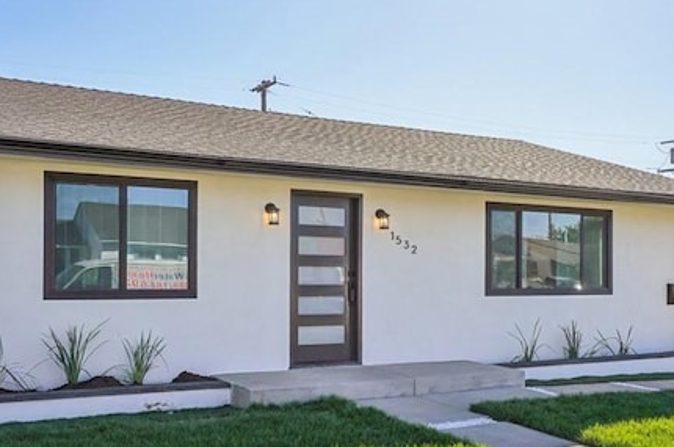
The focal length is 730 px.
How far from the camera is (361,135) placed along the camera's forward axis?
37.0 feet

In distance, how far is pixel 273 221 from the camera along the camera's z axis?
8.47 m

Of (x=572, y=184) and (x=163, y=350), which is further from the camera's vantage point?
(x=572, y=184)

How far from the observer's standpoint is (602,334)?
10889mm

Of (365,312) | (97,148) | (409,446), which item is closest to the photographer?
(409,446)

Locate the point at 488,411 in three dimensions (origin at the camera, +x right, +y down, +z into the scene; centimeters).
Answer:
(143, 178, 704)

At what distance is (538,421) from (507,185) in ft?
12.1

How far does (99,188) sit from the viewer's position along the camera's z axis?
7579 mm

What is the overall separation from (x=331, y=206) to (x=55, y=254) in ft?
10.7

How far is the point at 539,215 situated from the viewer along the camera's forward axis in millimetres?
10507

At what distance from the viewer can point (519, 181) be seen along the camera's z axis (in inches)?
378

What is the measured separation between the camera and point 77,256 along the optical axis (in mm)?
7506

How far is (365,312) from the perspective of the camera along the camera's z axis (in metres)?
9.07

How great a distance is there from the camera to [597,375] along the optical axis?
1005cm

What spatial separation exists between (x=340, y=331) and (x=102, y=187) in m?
3.35

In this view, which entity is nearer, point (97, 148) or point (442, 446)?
point (442, 446)

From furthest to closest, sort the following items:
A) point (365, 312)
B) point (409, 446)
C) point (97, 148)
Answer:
point (365, 312) → point (97, 148) → point (409, 446)

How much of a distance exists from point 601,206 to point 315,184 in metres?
4.70

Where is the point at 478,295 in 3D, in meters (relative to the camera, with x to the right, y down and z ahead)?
(1.90, 0.96, 9.91)

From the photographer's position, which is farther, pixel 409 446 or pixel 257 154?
pixel 257 154

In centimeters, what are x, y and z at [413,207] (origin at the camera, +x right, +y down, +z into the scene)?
(98, -21, 947)

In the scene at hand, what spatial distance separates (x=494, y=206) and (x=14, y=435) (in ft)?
21.8

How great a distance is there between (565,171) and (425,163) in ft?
9.30
